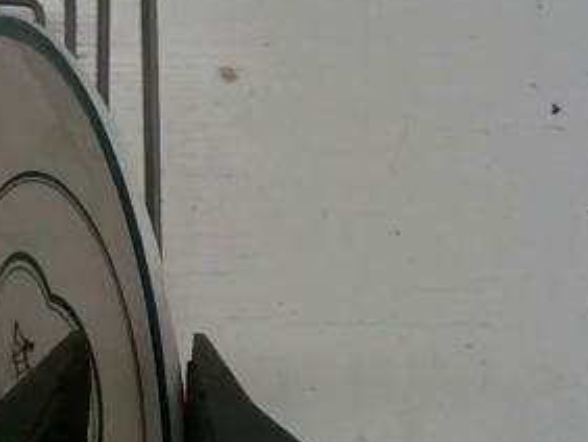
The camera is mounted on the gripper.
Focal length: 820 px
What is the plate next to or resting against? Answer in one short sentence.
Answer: The plate is next to some thin metal wires that look like part of a rack.
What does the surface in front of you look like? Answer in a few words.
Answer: A whitish surface with small dark marks
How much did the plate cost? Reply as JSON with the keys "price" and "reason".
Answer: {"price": null, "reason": "I can't tell the price of the plate from a photo."}
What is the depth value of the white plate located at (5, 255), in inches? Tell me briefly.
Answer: From the viewpoint of this photo, the white plate located at (5, 255) is 7.7 inches away.
